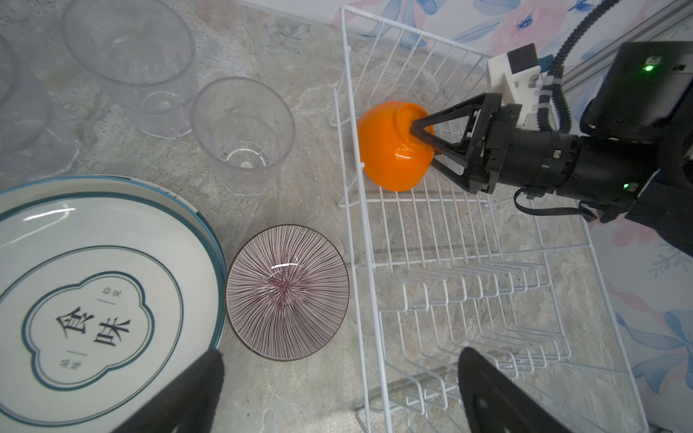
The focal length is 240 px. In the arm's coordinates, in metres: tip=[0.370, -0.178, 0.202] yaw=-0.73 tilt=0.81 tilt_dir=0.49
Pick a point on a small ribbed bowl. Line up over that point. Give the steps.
Small ribbed bowl: pixel (287, 293)
Where the gripper would land: (280, 323)
Gap right in the picture ~ 0.007 m
Gap up in the picture ~ 0.028 m
Picture right, in the arm's axes = (cos(yaw), sin(yaw)) = (cos(-0.73), sin(-0.73)) = (0.745, -0.667)
Picture up, in the arm's axes = (-sin(yaw), cos(yaw)) = (0.667, 0.745)
Move = gap right * picture right + gap up * picture up = 0.007 * (0.745, -0.667) + 0.028 * (0.667, 0.745) = (0.024, 0.016) m
New position = tip + move = (0.370, -0.178) + (0.024, 0.016) = (0.394, -0.162) m
Length of the move = sqrt(0.024**2 + 0.016**2) = 0.029 m
Already lined up (within 0.02 m)? 0.029 >= 0.02, so no
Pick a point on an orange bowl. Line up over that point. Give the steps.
Orange bowl: pixel (390, 151)
Where the gripper would land: (280, 323)
Gap right in the picture ~ 0.108 m
Gap up in the picture ~ 0.177 m
Picture right, in the arm's axes = (cos(yaw), sin(yaw)) = (cos(-0.73), sin(-0.73)) = (0.745, -0.667)
Picture up, in the arm's axes = (-sin(yaw), cos(yaw)) = (0.667, 0.745)
Move = gap right * picture right + gap up * picture up = 0.108 * (0.745, -0.667) + 0.177 * (0.667, 0.745) = (0.199, 0.060) m
New position = tip + move = (0.370, -0.178) + (0.199, 0.060) = (0.569, -0.118) m
Length of the move = sqrt(0.199**2 + 0.060**2) = 0.208 m
Already lined up (within 0.02 m)? 0.208 >= 0.02, so no
